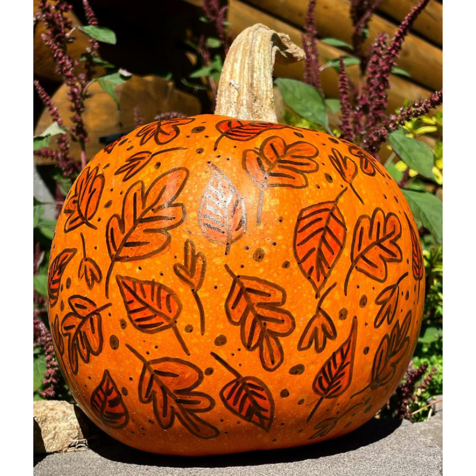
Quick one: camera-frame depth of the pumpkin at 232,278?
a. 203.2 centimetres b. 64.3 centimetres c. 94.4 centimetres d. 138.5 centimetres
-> b
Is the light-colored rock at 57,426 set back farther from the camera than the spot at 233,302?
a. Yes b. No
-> a
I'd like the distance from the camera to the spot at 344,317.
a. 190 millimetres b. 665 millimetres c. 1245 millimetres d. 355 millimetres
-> b
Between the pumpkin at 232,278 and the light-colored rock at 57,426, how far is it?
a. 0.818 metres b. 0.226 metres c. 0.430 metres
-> b
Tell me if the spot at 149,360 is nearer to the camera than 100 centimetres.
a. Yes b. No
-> a
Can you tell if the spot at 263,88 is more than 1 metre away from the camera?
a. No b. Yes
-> a
